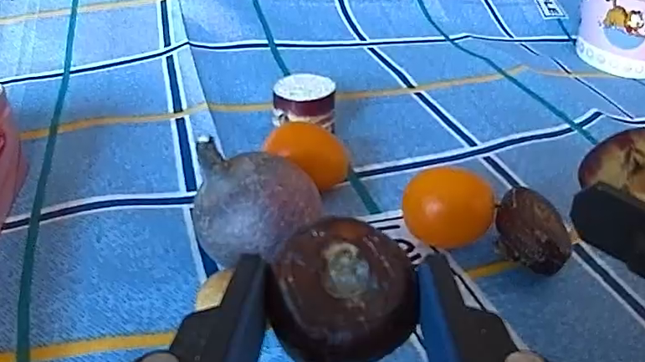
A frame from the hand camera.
Prompt: Find the true width of the orange at pixel column 447, row 203.
Response: 3.9 cm

Prompt: Is the orange at pixel column 447, row 203 nearer to the camera than the dark purple round fruit at pixel column 345, row 290, or the other way round?
Response: The dark purple round fruit is closest.

Prompt: Based on this photo, what's the distance between the dark purple round fruit at pixel column 345, row 290 and the orange at pixel column 447, row 203?
Response: It comes to 10.2 cm.

